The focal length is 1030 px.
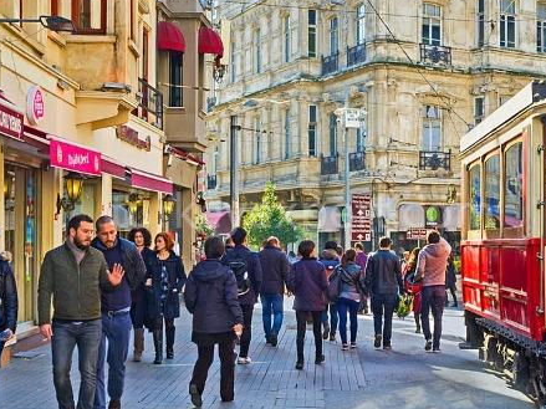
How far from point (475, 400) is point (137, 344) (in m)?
5.29

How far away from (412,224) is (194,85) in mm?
15271

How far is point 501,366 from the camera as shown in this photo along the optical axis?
12.6m

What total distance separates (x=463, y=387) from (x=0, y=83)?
759 centimetres

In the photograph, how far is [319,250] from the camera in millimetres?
44348

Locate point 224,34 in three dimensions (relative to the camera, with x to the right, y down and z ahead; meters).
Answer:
(-2.12, -7.45, 45.23)

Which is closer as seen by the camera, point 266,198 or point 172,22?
point 172,22

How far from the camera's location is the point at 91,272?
8704mm

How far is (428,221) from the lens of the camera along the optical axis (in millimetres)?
41720

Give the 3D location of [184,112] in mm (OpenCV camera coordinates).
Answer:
(-2470, -2578, 28980)

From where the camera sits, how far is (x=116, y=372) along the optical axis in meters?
9.49

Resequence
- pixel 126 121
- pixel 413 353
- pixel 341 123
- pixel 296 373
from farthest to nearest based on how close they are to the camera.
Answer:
pixel 341 123, pixel 126 121, pixel 413 353, pixel 296 373

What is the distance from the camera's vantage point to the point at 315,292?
13.8 m

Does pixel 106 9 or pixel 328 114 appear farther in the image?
pixel 328 114

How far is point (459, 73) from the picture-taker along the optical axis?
42.7m

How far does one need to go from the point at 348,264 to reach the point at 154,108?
11962 millimetres

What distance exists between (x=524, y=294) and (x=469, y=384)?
2.68 m

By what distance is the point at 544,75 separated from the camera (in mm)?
43551

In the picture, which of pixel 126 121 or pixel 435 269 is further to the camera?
pixel 126 121

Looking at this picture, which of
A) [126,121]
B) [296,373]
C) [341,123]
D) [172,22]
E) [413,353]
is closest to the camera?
[296,373]

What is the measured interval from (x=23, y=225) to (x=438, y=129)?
2810cm

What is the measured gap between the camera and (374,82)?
135 ft

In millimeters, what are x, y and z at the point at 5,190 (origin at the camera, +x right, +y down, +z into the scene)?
(-4102, -209, 15955)
